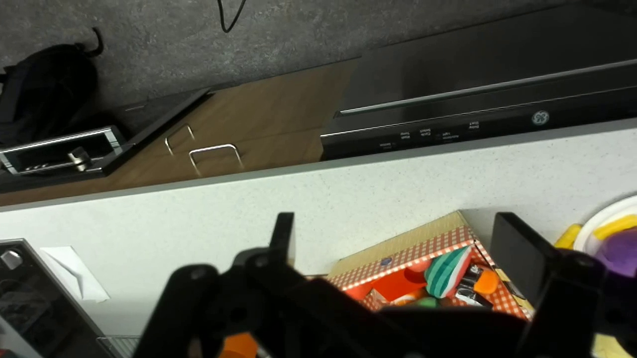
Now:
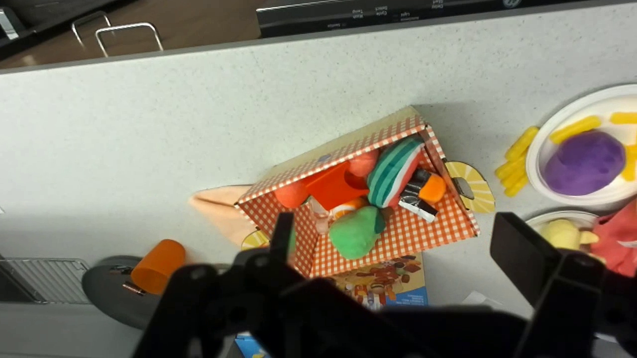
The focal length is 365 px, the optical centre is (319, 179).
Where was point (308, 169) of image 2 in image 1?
[373, 273]
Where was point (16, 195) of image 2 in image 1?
[121, 285]
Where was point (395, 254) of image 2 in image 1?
hidden
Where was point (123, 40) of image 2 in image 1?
[209, 155]
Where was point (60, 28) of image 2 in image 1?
[152, 136]
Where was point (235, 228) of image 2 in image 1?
hidden
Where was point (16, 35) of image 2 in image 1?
[120, 149]
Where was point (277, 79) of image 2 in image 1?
[341, 193]
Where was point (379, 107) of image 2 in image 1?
[430, 212]
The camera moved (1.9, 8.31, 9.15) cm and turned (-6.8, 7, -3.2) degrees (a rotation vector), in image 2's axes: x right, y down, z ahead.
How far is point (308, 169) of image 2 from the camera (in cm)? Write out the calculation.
Same point in image 1: (373, 273)
Lens distortion: small
Corrected for the turn = (373, 273) rotated by (6.8, -7, 3.2) degrees = (323, 229)
Shift in y = 229 - 169 = 60 px
Pixels from centre = 229 - 179 = 50 px
Depth = (focal length * move down - pixels from centre * move ahead) / shift = (365 * 8.31 - 50 * 9.15) / 60 = (3033.15 - 457.5) / 60 = 2575.65 / 60 = 42.9 cm
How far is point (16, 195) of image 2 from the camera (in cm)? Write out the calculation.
Same point in image 1: (121, 285)
Lens distortion: small
Corrected for the turn = (121, 285) rotated by (6.8, -7, 3.2) degrees = (60, 233)
Shift in x = 60 - 16 = 44 px
Pixels from centre = 60 - 319 = -259 px
Depth = (focal length * move right - pixels from centre * move ahead) / shift = (365 * 1.9 - (-259) * 9.15) / 44 = (693.5 - (-2369.85)) / 44 = 3063.35 / 44 = 69.6 cm
